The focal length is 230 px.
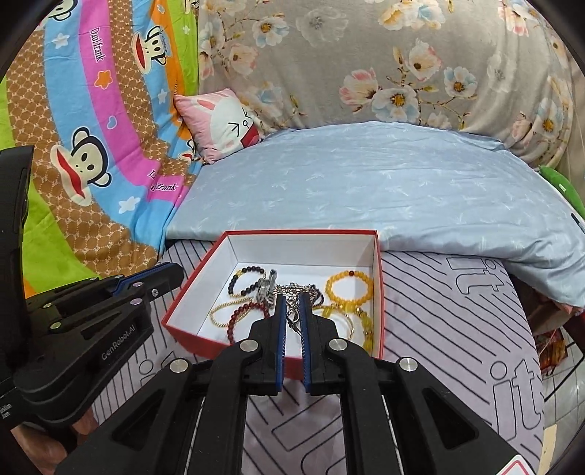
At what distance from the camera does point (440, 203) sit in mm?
373

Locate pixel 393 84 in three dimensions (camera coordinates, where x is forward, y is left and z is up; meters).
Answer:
(0.725, -0.428, 0.694)

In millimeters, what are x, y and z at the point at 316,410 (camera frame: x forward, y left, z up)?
(179, -22, -161)

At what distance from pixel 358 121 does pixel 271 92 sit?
0.432m

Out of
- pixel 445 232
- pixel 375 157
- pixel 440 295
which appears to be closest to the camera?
pixel 440 295

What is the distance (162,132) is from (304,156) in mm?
530

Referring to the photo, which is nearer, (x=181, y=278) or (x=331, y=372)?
(x=331, y=372)

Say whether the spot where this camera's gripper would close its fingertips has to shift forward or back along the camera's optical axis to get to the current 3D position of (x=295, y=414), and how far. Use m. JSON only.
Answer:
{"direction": "forward", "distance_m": 0.049}

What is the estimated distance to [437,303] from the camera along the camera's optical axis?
244 mm

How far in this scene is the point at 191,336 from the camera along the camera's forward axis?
0.202 metres

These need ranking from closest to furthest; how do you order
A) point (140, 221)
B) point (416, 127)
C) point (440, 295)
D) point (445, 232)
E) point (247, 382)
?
point (247, 382), point (440, 295), point (445, 232), point (140, 221), point (416, 127)

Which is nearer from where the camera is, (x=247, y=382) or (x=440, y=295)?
(x=247, y=382)

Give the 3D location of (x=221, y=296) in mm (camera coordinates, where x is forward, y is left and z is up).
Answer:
(323, 109, -76)

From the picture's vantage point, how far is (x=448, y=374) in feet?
0.558

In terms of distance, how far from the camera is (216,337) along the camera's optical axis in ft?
0.871

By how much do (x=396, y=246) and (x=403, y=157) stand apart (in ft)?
1.388

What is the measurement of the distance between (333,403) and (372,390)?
0.173m

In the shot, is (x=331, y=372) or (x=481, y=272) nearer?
(x=331, y=372)

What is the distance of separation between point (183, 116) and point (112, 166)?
0.453 metres

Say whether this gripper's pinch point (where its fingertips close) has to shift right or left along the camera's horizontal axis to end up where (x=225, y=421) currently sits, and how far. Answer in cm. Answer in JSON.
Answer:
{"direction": "left", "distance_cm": 1.8}

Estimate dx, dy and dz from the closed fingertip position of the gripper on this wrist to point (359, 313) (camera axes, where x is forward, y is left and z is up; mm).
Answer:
(128, -79, -45)

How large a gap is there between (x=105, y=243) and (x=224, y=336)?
1.199 ft

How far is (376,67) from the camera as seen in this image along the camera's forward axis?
68.3cm

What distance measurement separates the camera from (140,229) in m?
0.455

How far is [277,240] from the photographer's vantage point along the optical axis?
33.3 centimetres

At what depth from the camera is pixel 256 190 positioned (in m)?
0.526

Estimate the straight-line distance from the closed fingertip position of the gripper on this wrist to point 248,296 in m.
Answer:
0.202
